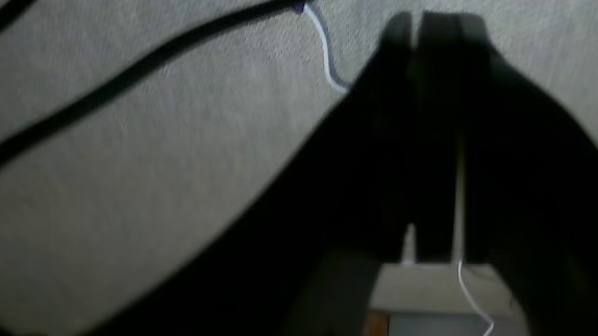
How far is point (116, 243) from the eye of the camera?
4.016ft

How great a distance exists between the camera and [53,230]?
3.991 ft

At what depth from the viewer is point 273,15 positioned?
0.738 meters

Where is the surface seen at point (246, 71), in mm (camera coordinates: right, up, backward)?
(-68, 134, -820)

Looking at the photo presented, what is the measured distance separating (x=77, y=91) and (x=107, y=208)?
289 millimetres

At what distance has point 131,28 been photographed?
79.8 centimetres

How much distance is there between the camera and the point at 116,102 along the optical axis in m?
0.912

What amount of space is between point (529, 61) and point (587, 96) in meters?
0.113

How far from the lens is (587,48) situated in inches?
26.77

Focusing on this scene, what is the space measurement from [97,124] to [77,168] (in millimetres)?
127

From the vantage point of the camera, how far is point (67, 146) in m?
1.010

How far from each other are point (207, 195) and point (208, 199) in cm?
1.3

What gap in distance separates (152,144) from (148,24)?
23.6 cm

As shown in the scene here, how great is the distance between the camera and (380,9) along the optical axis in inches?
27.37

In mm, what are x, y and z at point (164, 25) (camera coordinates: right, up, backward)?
(-167, 186, -786)

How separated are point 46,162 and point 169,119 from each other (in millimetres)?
253

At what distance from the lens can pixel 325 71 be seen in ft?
2.615

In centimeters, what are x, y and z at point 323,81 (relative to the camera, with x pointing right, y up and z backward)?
(3.6, 12.1, -81.1)
